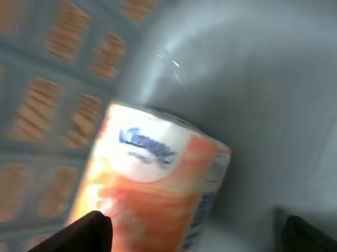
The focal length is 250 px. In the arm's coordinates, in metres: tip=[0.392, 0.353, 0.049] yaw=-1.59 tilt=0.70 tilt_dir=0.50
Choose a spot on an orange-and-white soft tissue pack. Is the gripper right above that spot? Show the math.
Orange-and-white soft tissue pack: pixel (152, 187)
Spot straight below the gripper: (212, 217)
Error right in the image: about -0.013 m
Error up in the image: about 0.015 m
Image right, in the arm's axes = (cos(yaw), sin(yaw)) = (cos(-1.59), sin(-1.59)) = (-0.019, -1.000)
Image up, in the arm's axes = (-sin(yaw), cos(yaw)) = (1.000, -0.019)
Move = error right * image right + error up * image up = -0.013 * (-0.019, -1.000) + 0.015 * (1.000, -0.019) = (0.015, 0.013) m
New position = tip + move = (0.392, 0.353) + (0.015, 0.013) = (0.407, 0.366) m
Distance to move = sqrt(0.015^2 + 0.013^2) = 0.01985 m
Lined up (within 0.02 m)? 0.01985 < 0.02, so yes
